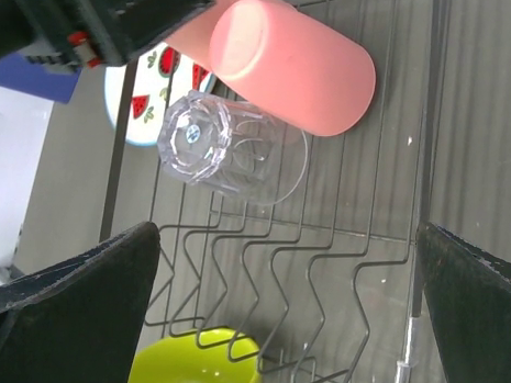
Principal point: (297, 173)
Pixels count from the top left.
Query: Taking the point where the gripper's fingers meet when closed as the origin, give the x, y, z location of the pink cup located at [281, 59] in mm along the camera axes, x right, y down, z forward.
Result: (-6, -87, 105)
